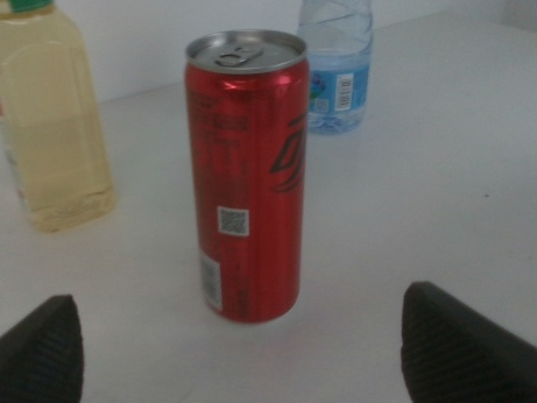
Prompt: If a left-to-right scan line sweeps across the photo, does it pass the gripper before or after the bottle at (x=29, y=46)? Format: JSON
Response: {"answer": "after"}

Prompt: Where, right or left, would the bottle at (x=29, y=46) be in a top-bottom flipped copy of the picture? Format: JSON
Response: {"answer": "left"}

